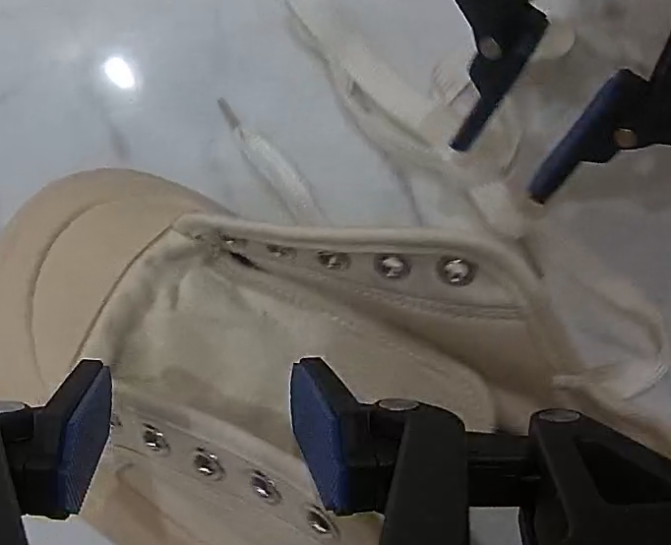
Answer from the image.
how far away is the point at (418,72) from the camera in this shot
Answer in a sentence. The range from the camera to the point at (418,72) is 12.3 in.
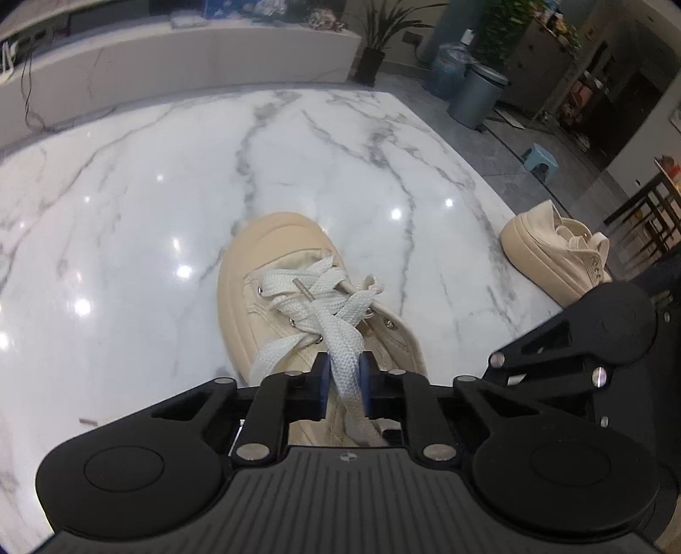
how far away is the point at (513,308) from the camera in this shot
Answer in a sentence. The range from the camera to the point at (513,308) is 14.2 in.
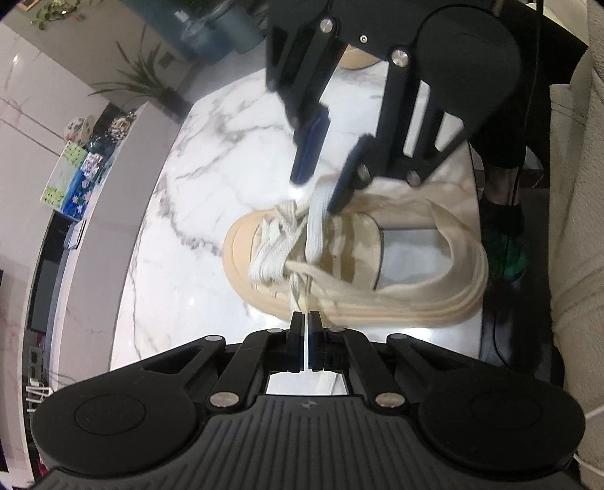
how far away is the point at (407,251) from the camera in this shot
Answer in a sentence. The range from the camera to the point at (407,251) is 9.0 in.
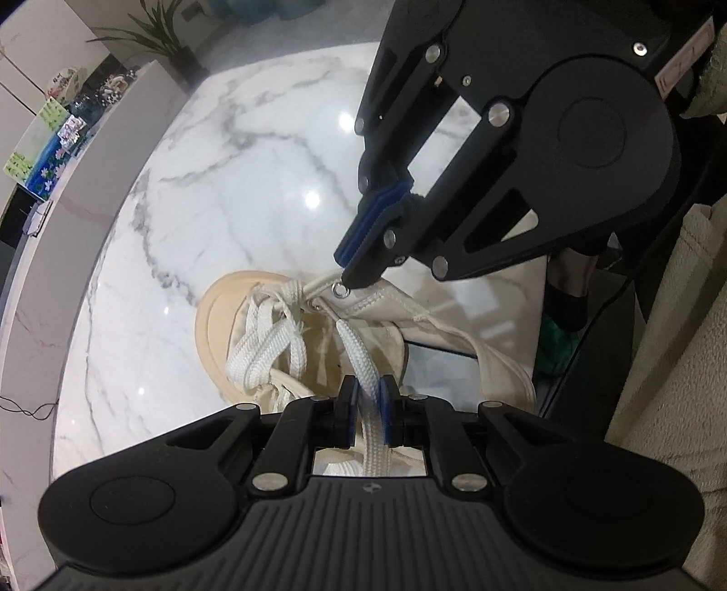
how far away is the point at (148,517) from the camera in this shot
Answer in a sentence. The range from the camera to the point at (148,517) is 1.6 in.
